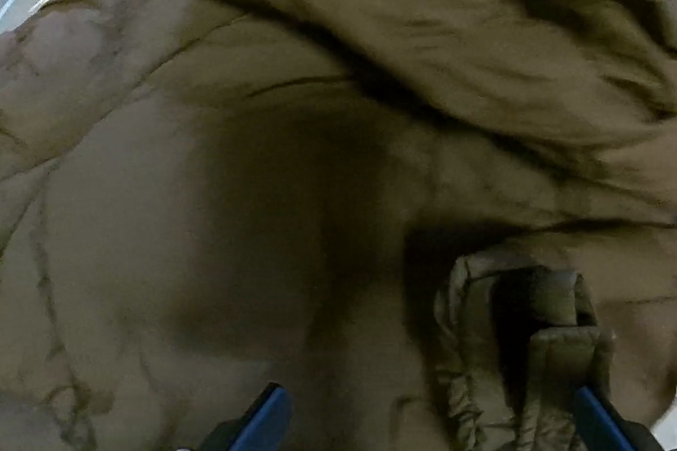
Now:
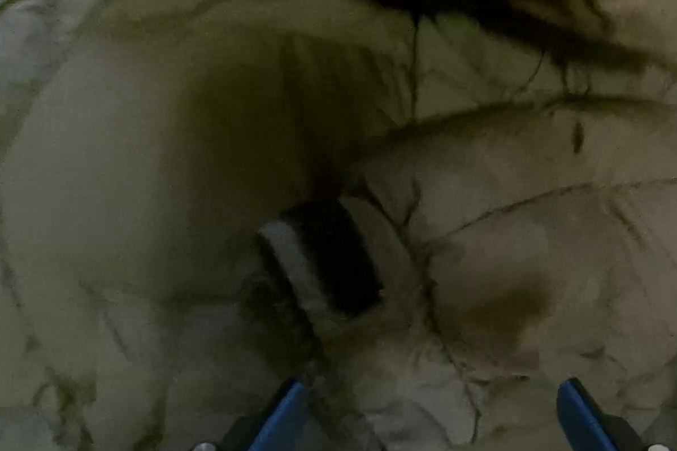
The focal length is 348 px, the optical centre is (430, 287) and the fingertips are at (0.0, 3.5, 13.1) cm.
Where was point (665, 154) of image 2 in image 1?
[648, 275]
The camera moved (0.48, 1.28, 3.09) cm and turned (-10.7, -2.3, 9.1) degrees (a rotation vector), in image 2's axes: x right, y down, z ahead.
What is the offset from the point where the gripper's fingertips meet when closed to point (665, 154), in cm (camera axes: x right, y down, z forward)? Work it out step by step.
In image 1: (648, 275)
Lens distortion: too large to triangulate
Depth by eye ≈ 18.6 cm
Right of the camera ≈ 16.2 cm
Down from the camera ≈ -9.2 cm
From the fingertips = (right, down, depth) - fingertips = (16.2, -9.2, 18.6) - (0.0, 3.5, 13.1) = (16.2, -12.7, 5.5) cm
Between the fingers? no
